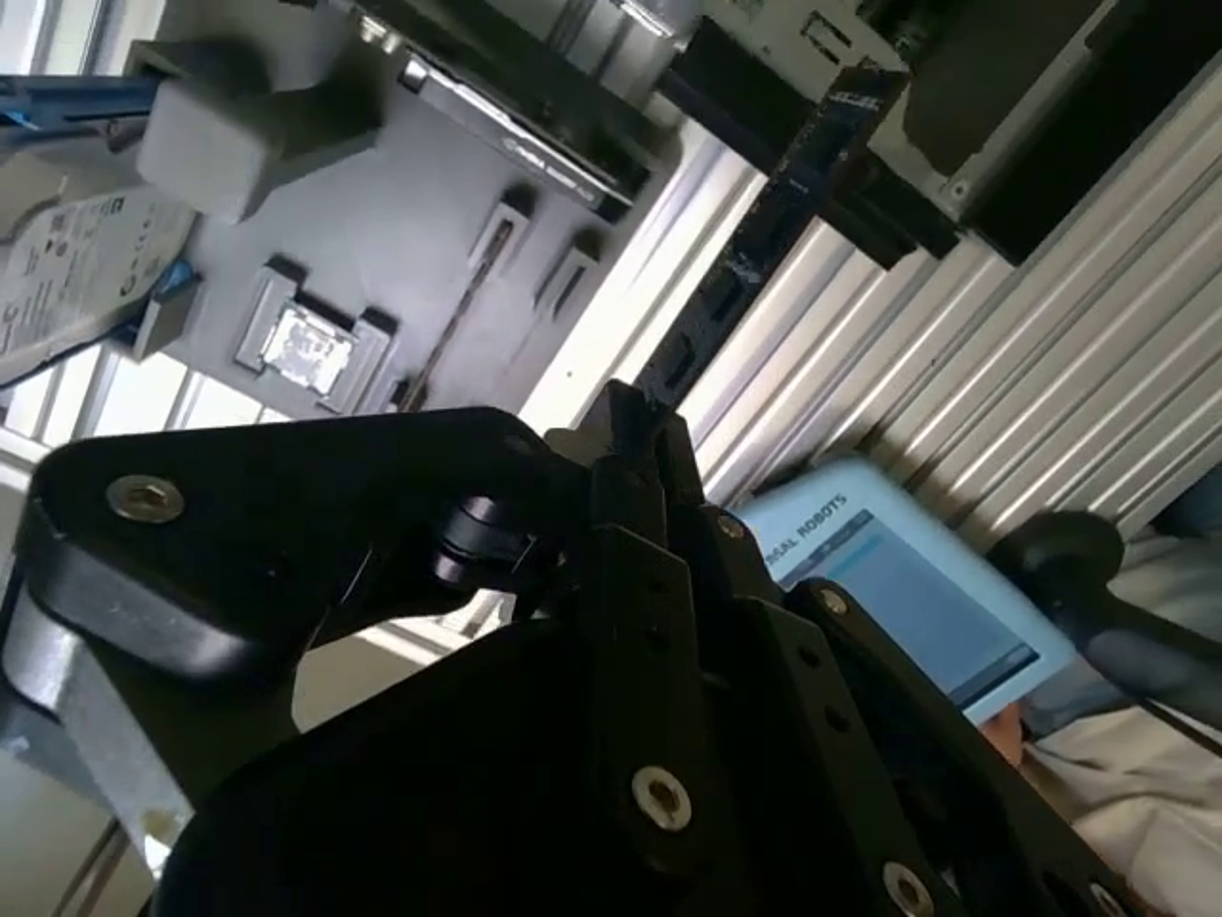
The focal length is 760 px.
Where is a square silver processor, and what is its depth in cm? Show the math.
Position in the image: (308, 348)
Endpoints: (271, 330), (342, 370)
Size in pixels = sqrt((342 - 271)**2 + (370 - 330)**2) = 81 px
Physical size ~ 3.7 cm
Distance = focal length * physical size / size in pixels = 760 * 3.7 / 81 = 34.7 cm
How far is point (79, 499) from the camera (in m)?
0.07
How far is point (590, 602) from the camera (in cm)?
8.3
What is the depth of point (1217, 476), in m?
0.85
